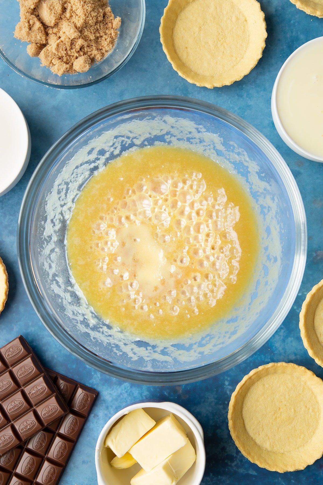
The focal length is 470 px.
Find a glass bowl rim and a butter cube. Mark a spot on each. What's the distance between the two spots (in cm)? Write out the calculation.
Glass bowl rim: at (174, 374), depth ≈ 35.9 cm
Butter cube: at (159, 443), depth ≈ 35.6 cm
Difference across the image ≈ 5.3 cm
Depth difference = 35.9 - 35.6 = 0.3 cm
Total distance = sqrt(difference across the image^2 + depth difference^2) = sqrt(5.3^2 + 0.3^2) = 5.3 cm
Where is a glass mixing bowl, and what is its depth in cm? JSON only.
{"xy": [91, 160], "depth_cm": 38.9}
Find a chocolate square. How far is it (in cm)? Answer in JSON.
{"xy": [38, 390], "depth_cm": 38.2}
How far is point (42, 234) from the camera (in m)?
0.38
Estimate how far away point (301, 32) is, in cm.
38.9
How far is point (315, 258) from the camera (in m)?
0.39
